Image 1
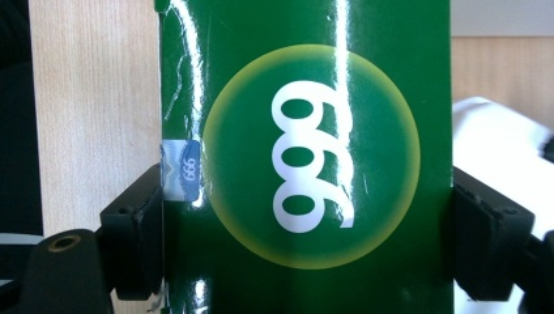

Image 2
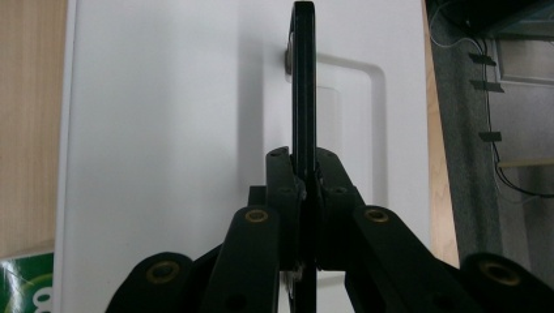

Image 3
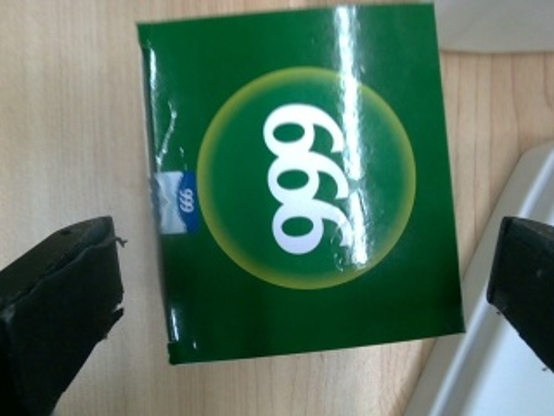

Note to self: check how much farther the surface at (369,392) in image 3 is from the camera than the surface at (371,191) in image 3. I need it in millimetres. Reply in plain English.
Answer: That's about 76 mm.
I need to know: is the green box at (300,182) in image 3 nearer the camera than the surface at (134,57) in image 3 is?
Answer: Yes.
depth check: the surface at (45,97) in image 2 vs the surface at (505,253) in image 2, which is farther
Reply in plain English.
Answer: The surface at (505,253) in image 2, by depth.
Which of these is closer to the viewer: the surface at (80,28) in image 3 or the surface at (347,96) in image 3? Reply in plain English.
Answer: Should be the surface at (347,96) in image 3.
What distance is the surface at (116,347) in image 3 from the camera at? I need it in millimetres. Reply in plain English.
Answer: I'd estimate 165 mm.
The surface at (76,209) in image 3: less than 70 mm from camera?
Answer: No.
